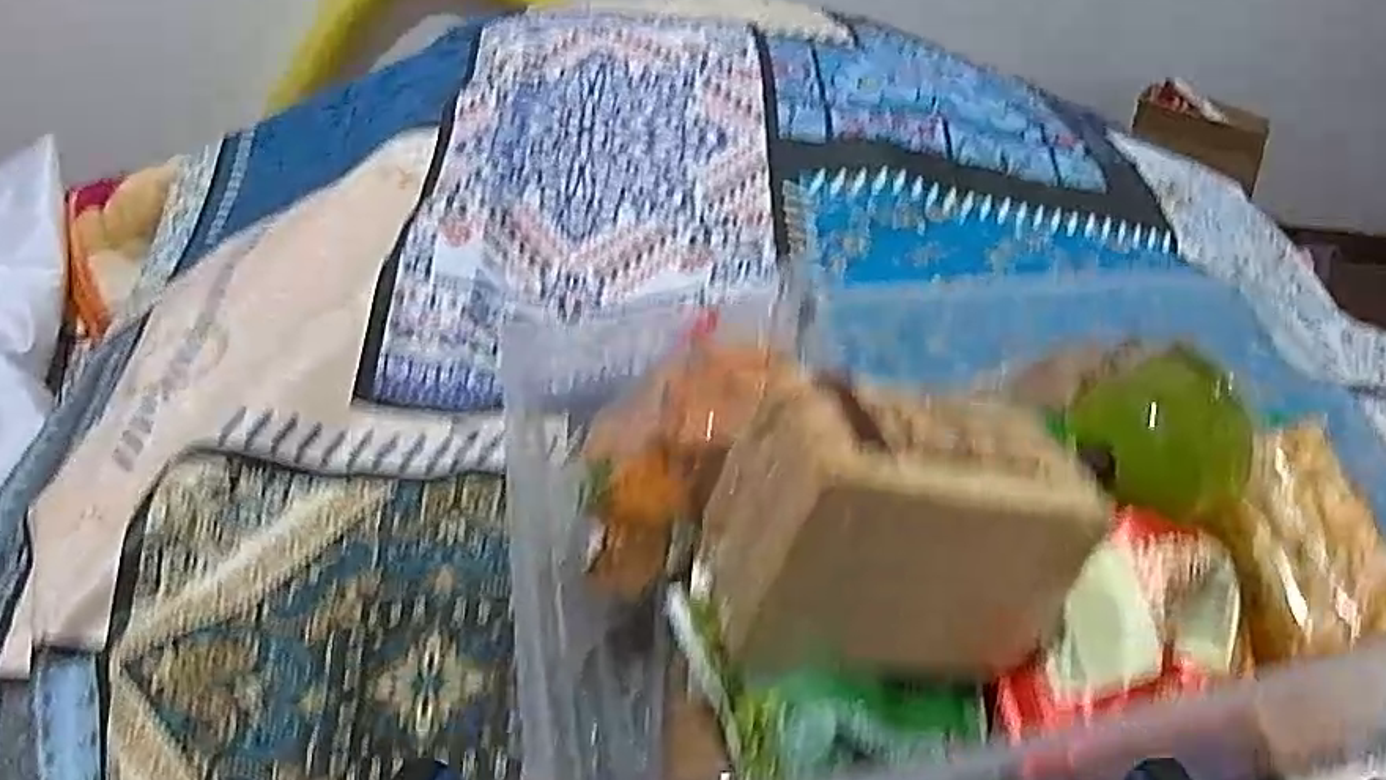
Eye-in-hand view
Is a gripper opening of 4.4 cm wide enough to fit around the tan box at (922, 539)? (yes/no) Answer: no
Toward the tan box at (922, 539): must the green cup shift left or right in the frame? Answer: left
